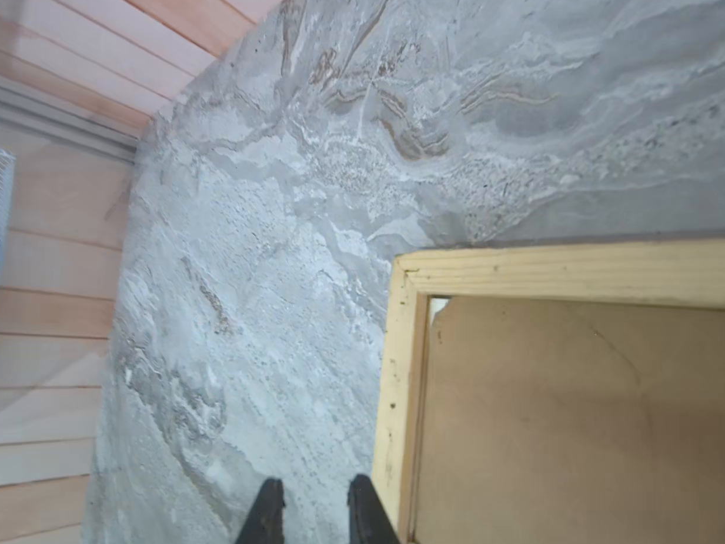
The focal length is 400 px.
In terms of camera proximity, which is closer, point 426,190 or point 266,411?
point 426,190

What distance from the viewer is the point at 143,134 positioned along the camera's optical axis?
501 mm

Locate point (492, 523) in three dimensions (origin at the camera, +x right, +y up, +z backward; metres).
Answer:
(0.041, -0.077, -0.134)

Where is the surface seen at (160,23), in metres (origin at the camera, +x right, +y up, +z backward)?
(-0.176, 0.202, -0.322)

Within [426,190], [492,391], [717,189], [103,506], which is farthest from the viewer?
[103,506]

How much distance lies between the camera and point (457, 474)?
0.14 m

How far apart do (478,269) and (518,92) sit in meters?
0.07

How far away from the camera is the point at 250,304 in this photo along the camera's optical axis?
0.26m

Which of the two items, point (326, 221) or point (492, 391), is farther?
point (326, 221)

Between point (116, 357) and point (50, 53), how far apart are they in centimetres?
32.3

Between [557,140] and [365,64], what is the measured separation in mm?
118

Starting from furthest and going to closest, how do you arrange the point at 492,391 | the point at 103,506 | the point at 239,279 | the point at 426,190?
the point at 103,506
the point at 239,279
the point at 426,190
the point at 492,391

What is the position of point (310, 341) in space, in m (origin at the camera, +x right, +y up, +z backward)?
(-0.031, -0.037, -0.217)

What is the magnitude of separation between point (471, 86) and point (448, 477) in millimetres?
144

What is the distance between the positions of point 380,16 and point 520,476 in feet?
0.69

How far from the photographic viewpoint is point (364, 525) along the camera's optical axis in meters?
0.08

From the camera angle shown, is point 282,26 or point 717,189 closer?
point 717,189

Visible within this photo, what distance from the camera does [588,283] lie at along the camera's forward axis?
119 mm

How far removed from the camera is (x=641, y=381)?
11.5cm

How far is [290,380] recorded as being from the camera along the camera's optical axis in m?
0.23

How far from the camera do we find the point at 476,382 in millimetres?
143

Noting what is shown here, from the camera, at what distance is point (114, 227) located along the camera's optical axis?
1.826 ft

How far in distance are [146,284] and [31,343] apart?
0.763 feet
